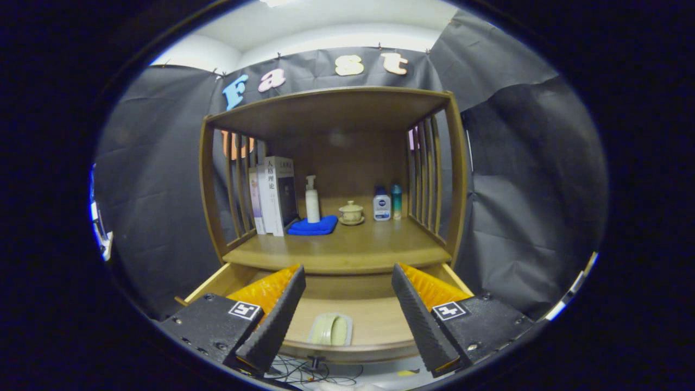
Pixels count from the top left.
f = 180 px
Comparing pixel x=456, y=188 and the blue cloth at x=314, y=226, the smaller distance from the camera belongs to pixel x=456, y=188.
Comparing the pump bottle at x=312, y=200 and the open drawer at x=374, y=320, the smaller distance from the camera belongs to the open drawer.
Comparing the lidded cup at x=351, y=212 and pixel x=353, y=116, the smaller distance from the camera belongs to pixel x=353, y=116.
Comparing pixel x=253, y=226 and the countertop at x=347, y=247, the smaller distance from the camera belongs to the countertop at x=347, y=247.
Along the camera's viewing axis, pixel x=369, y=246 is 41 centimeters out.
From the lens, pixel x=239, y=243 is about 40 centimeters away.
